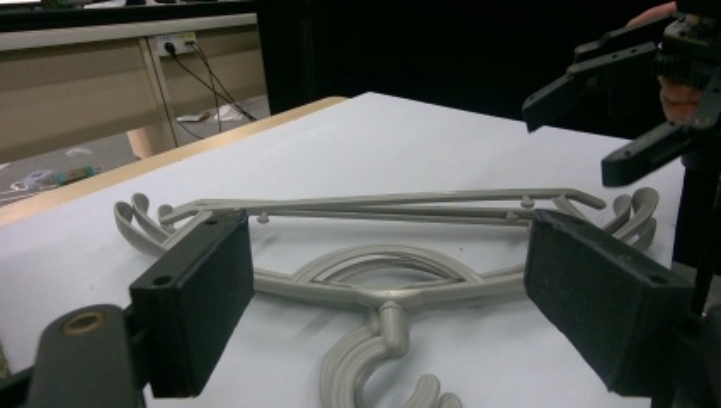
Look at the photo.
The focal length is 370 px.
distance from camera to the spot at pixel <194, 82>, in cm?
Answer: 152 cm
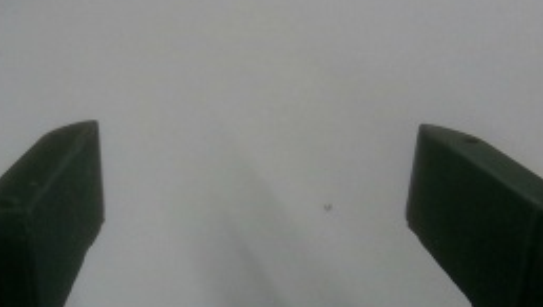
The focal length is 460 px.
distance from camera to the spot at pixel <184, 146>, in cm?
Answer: 20 cm
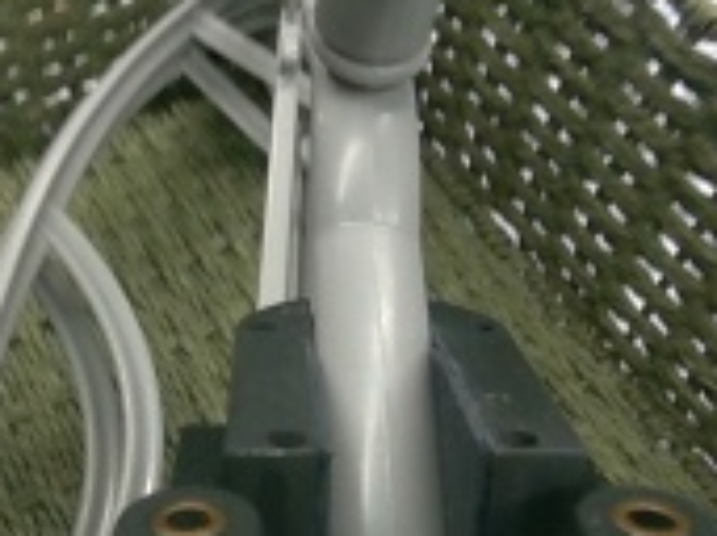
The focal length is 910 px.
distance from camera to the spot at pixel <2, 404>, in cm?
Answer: 26 cm
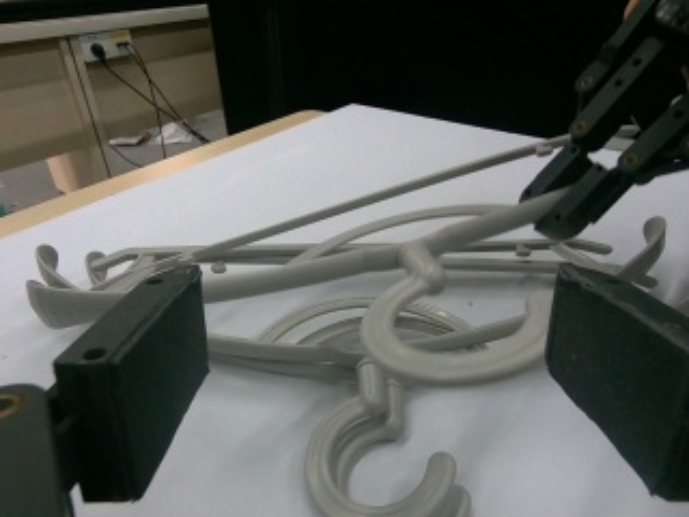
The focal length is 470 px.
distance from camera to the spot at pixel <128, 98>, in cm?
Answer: 151 cm
